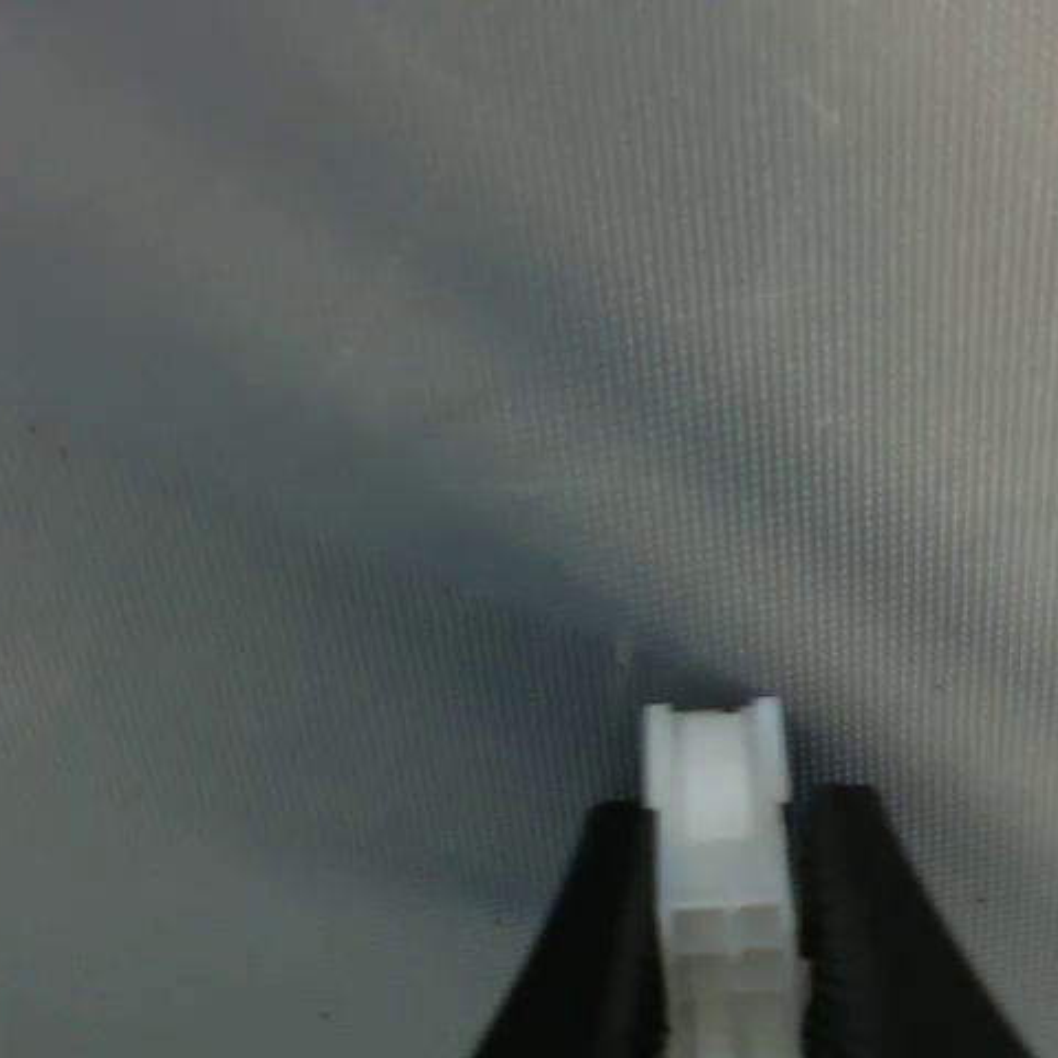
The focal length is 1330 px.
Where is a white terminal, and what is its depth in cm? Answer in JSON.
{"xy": [717, 765], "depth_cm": 11.2}
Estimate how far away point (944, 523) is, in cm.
11.0
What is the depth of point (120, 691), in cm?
11.8
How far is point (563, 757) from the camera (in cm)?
12.1
